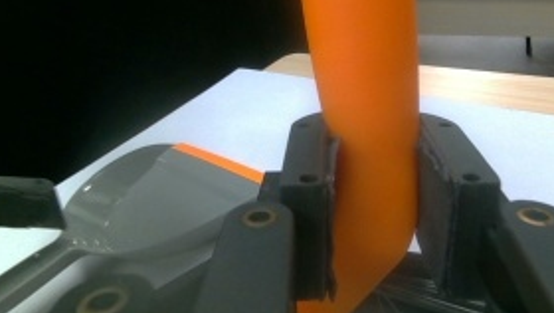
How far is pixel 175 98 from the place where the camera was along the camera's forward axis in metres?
1.381

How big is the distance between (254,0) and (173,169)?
1.213 meters

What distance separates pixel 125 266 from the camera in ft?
1.180

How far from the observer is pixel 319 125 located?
93 millimetres

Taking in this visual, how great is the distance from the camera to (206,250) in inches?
13.55

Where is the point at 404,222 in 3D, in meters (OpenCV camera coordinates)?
(0.027, 0.014, 0.089)

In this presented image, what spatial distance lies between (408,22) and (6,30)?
1.151 metres

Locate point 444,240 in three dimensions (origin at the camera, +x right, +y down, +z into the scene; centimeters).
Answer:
(3.0, 1.5, 7.6)

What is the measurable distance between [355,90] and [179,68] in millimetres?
1363

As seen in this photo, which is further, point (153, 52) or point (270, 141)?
point (153, 52)

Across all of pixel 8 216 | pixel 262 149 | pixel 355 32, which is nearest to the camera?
pixel 355 32

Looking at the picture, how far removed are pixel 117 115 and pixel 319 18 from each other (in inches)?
49.13

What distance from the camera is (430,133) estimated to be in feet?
0.291

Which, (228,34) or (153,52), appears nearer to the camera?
(153,52)

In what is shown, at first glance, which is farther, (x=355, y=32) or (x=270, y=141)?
(x=270, y=141)

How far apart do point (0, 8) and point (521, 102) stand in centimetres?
107.2

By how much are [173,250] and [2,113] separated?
0.890 m

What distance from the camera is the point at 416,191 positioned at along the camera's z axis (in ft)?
0.296

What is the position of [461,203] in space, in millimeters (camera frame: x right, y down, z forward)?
(31, 8, 70)

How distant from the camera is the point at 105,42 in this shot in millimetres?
1186

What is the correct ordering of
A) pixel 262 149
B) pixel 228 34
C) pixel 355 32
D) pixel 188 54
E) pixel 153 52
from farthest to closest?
pixel 228 34 > pixel 188 54 > pixel 153 52 > pixel 262 149 > pixel 355 32

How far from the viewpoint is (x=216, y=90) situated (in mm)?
604

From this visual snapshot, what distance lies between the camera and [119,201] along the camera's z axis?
0.435m
